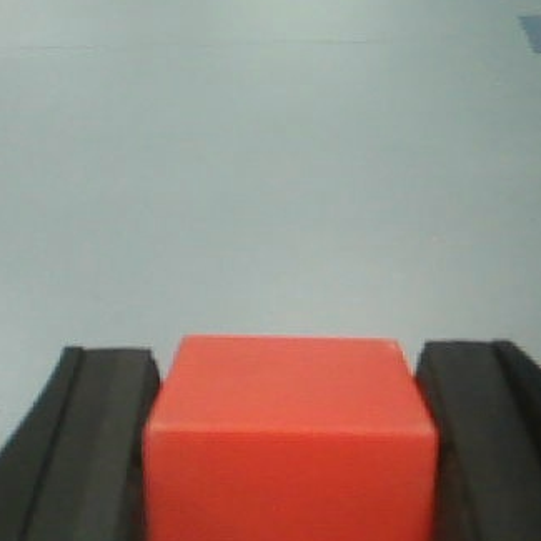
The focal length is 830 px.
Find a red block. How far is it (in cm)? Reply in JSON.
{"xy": [292, 446], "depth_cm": 9.4}
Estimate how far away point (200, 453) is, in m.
0.094
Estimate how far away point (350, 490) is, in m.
0.095
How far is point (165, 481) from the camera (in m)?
0.094
